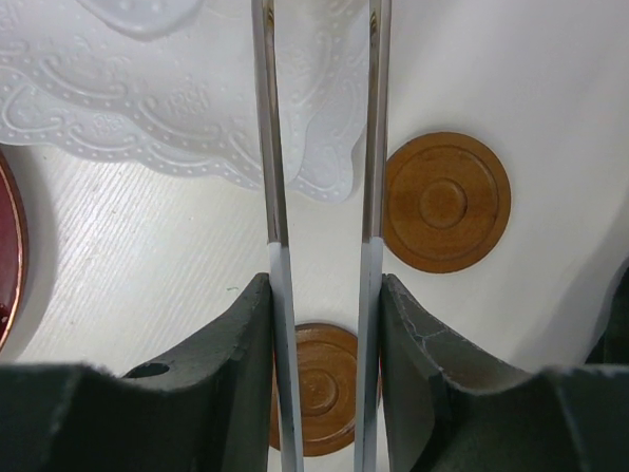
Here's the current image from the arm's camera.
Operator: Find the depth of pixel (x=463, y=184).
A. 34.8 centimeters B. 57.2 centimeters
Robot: A
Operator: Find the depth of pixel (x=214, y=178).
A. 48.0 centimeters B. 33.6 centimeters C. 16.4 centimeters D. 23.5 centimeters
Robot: B
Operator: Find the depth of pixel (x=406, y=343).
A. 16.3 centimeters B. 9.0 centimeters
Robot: B
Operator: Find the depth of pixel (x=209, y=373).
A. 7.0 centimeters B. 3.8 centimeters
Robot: A
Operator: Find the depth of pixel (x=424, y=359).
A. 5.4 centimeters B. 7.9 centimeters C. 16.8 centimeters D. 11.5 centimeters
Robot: B
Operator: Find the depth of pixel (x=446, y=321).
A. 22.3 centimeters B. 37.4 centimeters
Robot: B
